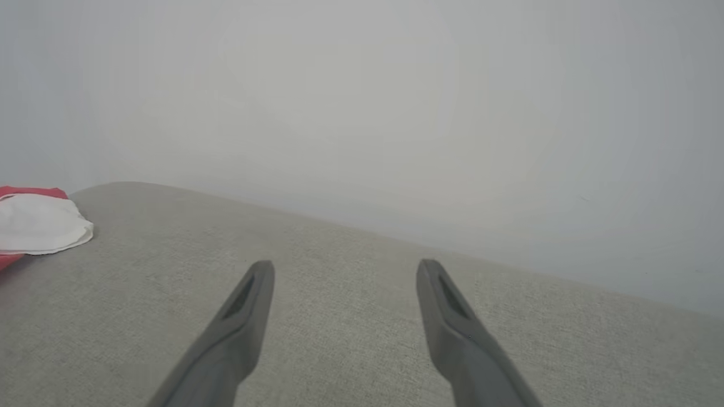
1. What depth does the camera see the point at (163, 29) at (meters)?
0.522
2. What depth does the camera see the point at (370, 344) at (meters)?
0.270
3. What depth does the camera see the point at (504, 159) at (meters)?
0.456
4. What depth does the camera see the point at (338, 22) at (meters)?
0.437
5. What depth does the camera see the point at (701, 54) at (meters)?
0.347
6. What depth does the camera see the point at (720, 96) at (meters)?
0.358
